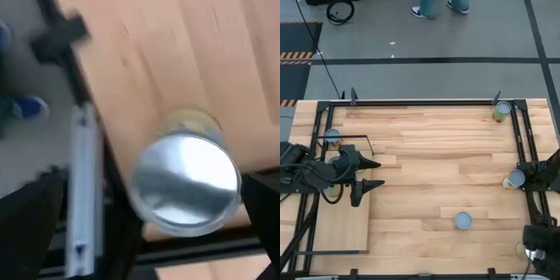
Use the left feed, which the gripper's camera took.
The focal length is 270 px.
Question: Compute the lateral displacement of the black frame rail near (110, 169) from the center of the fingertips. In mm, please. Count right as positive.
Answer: -31

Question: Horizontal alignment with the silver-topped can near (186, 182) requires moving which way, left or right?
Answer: right

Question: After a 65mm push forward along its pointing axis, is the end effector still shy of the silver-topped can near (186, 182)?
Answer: nope

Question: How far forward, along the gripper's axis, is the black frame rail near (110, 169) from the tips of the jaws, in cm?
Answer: 15.2

